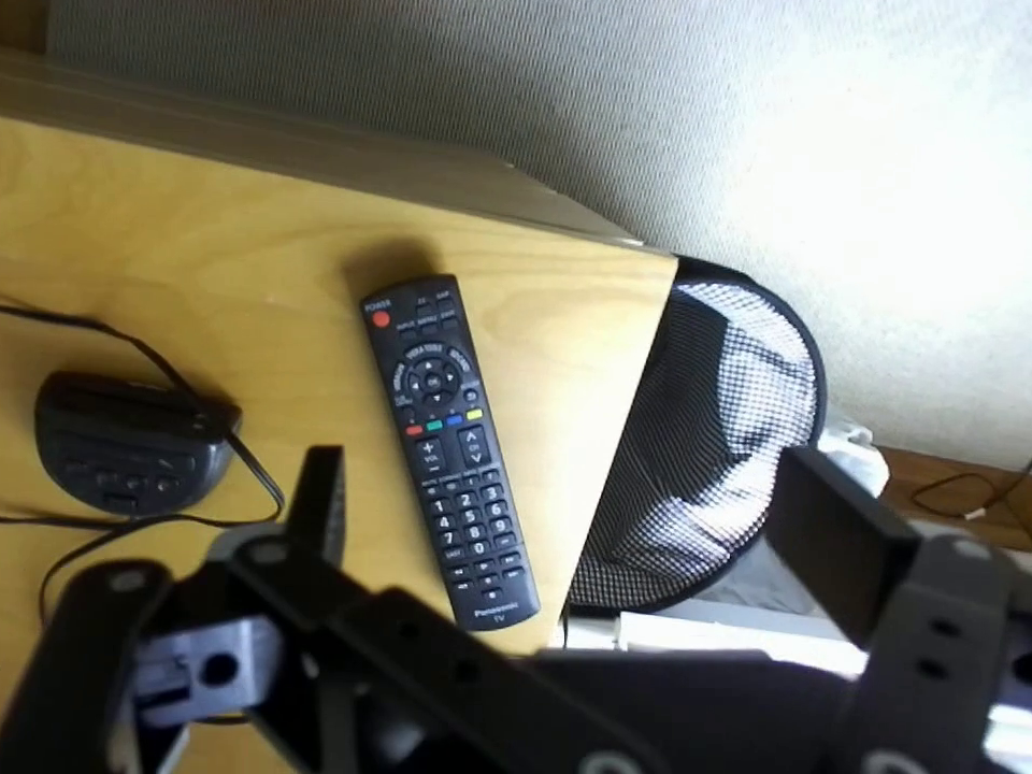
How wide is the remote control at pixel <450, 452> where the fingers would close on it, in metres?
0.049 metres.
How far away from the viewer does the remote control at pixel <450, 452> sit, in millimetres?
414 millimetres.
